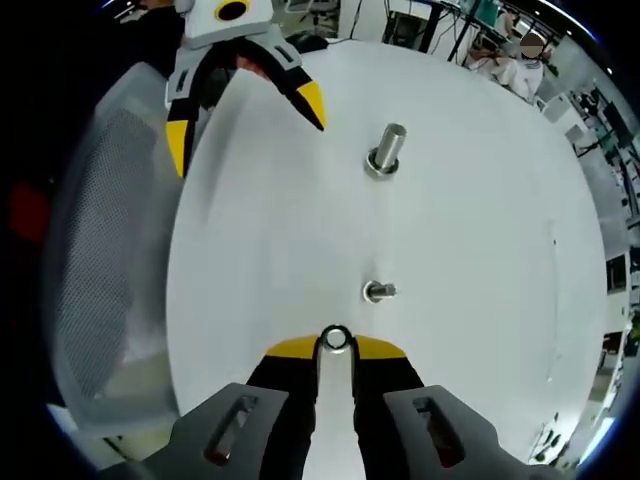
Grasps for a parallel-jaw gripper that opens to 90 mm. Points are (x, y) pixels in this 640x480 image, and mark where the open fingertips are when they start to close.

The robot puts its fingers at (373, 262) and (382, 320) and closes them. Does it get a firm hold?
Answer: Yes

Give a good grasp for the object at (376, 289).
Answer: [[356, 296], [400, 287]]

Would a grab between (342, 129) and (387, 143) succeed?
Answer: No

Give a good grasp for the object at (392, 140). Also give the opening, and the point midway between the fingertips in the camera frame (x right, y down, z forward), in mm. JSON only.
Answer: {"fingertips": [[367, 143], [407, 161]], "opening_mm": 41, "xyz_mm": [57, -88, 183]}

